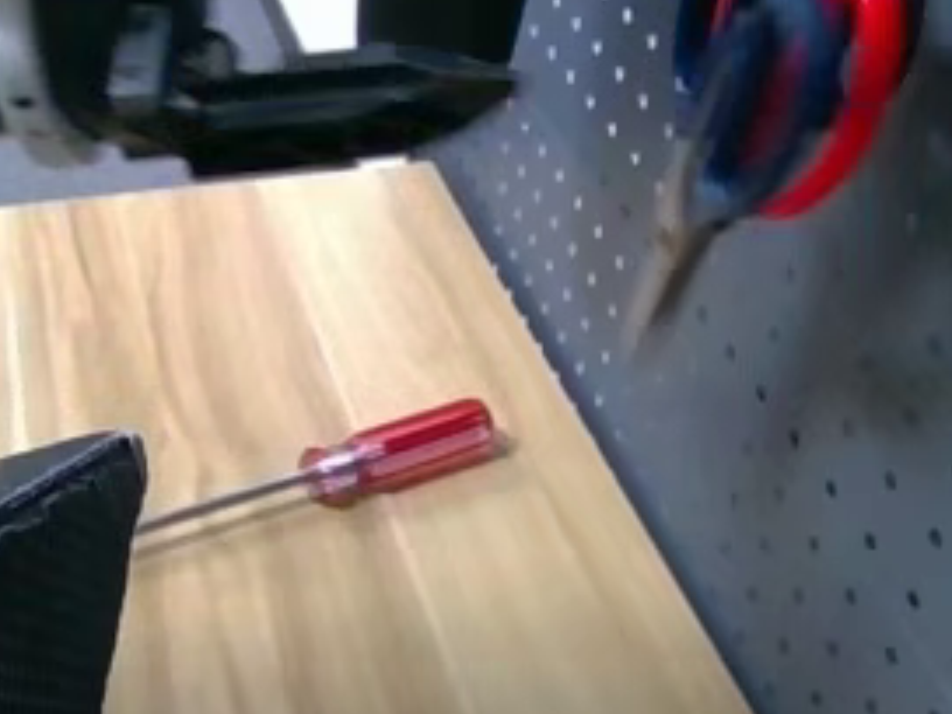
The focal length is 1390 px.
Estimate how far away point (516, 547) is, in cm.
54.4
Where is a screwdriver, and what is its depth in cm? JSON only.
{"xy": [432, 442], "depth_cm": 58.2}
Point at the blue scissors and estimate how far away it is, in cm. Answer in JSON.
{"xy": [768, 99], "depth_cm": 33.7}
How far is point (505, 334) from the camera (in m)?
0.662
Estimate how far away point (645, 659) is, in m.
0.502
